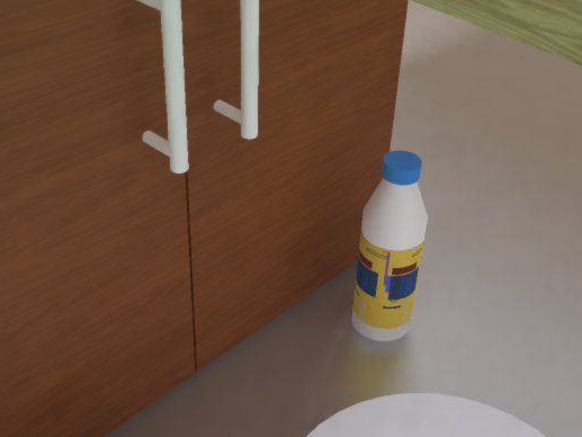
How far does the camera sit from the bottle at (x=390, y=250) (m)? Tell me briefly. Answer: 0.659 m or so.
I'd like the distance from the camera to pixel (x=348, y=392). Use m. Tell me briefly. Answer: 0.668 m or so.
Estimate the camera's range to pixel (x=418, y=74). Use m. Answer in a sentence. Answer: I'd say 1.148 m.
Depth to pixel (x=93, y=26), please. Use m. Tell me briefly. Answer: 0.456 m.
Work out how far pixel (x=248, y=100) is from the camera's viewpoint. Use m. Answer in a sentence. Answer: It's 0.527 m away.
